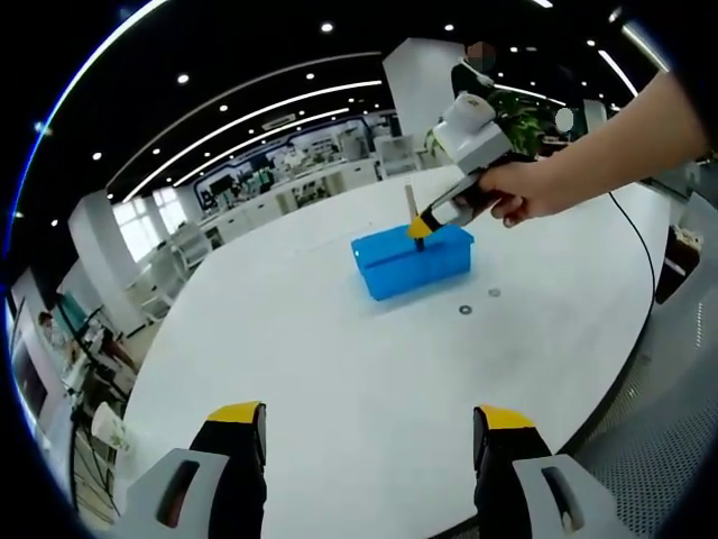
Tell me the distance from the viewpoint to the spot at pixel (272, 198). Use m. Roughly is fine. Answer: Approx. 2.30 meters
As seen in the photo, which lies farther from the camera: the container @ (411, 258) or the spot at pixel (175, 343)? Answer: The spot at pixel (175, 343)
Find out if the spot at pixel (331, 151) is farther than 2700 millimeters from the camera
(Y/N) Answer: Y
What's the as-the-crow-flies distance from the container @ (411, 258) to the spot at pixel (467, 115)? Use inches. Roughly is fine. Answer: Approx. 7 inches
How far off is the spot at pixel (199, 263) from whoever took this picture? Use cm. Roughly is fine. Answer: Approx. 228 centimeters
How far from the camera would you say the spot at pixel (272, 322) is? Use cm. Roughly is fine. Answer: Approx. 35 centimeters
